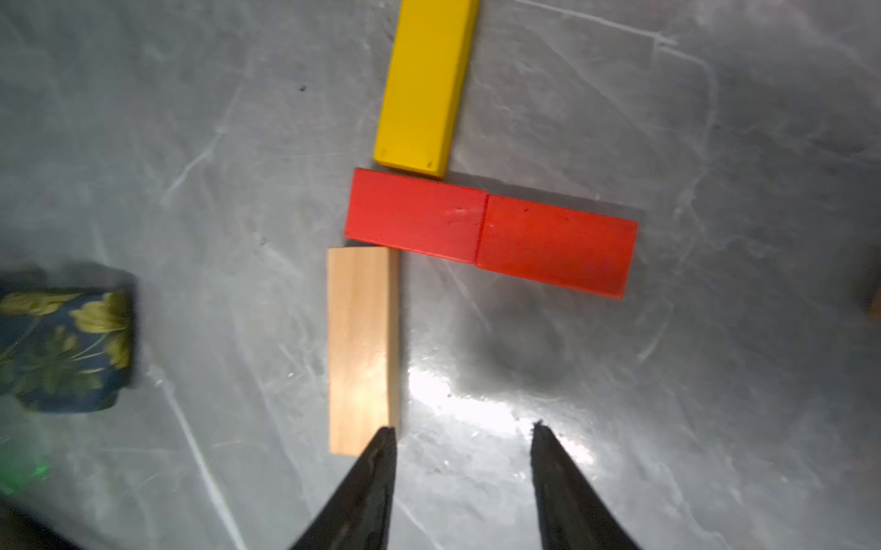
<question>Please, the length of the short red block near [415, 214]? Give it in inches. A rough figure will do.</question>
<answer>It's about 2 inches long.</answer>
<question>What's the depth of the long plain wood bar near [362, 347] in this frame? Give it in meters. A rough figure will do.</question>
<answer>It's roughly 0.14 meters from the lens.</answer>
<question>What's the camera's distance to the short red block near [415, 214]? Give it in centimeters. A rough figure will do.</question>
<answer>The camera is 13 centimeters from the short red block near [415, 214].</answer>
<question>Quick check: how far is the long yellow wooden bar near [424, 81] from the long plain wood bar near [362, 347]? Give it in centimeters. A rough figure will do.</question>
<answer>That's roughly 11 centimeters.</answer>
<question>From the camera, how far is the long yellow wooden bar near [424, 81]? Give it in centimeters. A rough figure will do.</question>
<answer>Roughly 13 centimeters from the viewpoint.</answer>
